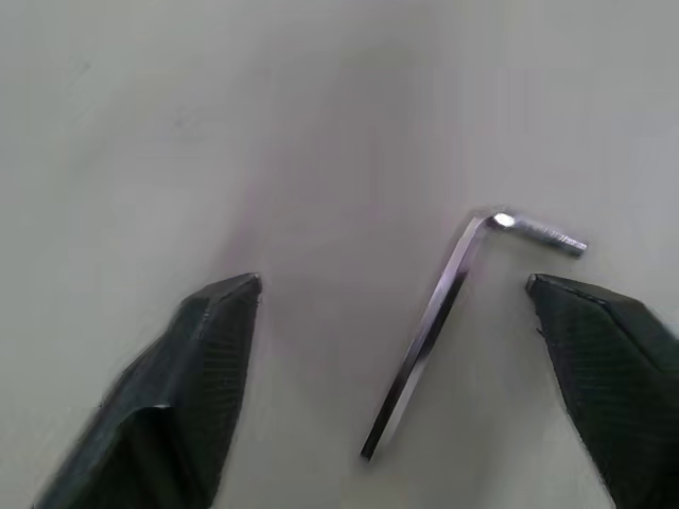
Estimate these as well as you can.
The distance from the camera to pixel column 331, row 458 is 9.9 cm.
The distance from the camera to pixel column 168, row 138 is 12.2 cm.
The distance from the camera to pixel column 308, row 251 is 11.1 cm.
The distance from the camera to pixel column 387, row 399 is 10.1 cm.
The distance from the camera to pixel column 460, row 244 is 10.7 cm.
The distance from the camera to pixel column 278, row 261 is 11.1 cm.
